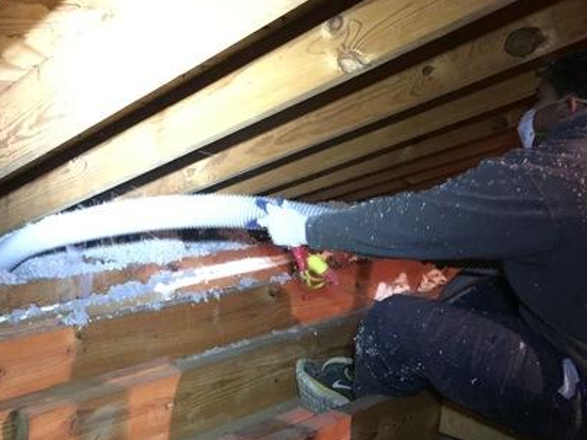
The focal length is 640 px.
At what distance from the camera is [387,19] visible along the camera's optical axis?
154 centimetres

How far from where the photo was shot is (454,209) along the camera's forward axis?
147 cm

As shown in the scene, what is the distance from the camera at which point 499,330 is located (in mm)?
1564

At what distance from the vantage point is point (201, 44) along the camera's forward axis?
1.40m

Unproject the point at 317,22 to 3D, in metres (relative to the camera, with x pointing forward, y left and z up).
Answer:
(1.72, -0.06, 0.51)

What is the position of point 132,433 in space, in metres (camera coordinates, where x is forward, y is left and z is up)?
(1.69, 0.44, -0.58)

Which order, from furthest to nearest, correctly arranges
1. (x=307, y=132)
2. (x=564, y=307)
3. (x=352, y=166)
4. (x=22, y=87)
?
(x=352, y=166), (x=307, y=132), (x=22, y=87), (x=564, y=307)

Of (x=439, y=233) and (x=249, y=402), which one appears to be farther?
(x=249, y=402)

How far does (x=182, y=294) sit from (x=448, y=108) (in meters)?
1.13

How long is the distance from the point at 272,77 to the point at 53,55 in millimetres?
563

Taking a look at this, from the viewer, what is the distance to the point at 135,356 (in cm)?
204

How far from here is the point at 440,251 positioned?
1516 millimetres

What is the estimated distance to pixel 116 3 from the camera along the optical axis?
4.82ft

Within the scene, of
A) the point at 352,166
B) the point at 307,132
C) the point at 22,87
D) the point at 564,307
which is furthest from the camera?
the point at 352,166

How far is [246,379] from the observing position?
1982mm

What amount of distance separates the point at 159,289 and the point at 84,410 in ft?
2.71

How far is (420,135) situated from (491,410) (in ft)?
3.60

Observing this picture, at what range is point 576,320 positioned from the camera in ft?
4.68

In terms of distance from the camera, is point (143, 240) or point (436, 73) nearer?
point (436, 73)

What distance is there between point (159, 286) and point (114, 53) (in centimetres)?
106

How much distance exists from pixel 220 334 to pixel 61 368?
1.94 feet

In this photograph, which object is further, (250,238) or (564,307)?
(250,238)

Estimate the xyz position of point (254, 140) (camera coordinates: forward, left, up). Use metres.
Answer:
(2.19, 0.13, 0.27)
